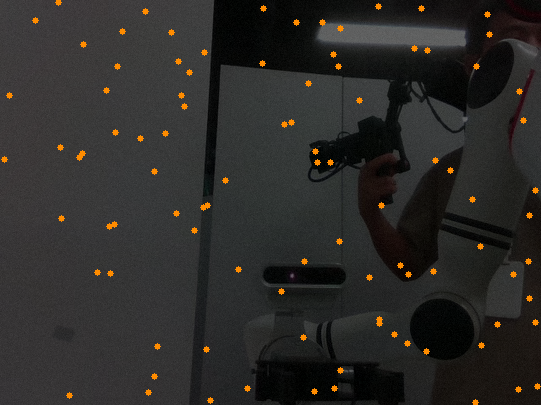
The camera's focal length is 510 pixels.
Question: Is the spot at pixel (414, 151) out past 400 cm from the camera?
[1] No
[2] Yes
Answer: 1

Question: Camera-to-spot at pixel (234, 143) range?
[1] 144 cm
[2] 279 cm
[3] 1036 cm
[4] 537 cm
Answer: 1

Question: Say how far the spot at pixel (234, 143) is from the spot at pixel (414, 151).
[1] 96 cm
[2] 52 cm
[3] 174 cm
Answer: 2

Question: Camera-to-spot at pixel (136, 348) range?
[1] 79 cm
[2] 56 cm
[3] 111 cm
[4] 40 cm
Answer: 1

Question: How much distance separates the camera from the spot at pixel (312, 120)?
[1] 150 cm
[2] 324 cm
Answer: 1

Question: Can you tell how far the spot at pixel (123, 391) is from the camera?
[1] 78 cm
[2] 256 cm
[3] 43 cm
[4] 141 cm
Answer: 1

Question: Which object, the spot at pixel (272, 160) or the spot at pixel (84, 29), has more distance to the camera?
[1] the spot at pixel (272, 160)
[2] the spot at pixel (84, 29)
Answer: 1

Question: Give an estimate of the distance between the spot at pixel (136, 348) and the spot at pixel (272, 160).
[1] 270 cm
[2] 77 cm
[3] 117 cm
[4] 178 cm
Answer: 2

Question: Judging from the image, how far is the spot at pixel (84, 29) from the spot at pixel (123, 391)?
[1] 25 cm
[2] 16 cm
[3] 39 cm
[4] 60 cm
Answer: 4

